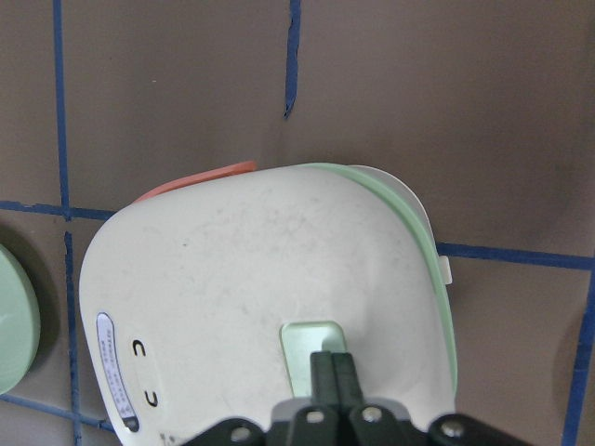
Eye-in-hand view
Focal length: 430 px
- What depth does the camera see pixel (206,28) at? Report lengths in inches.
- 14.8 inches.
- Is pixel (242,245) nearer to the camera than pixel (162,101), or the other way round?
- Pixel (242,245).
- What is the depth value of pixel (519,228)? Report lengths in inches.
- 12.9 inches.
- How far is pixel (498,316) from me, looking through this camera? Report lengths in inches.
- 13.4 inches.
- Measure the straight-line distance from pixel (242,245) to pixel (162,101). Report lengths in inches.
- 10.2 inches.
